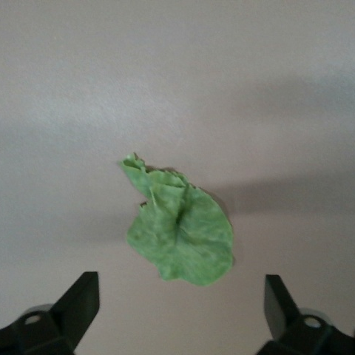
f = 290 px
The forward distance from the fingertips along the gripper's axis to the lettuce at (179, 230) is 12 cm.
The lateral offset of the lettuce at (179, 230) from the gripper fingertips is 1 cm left.
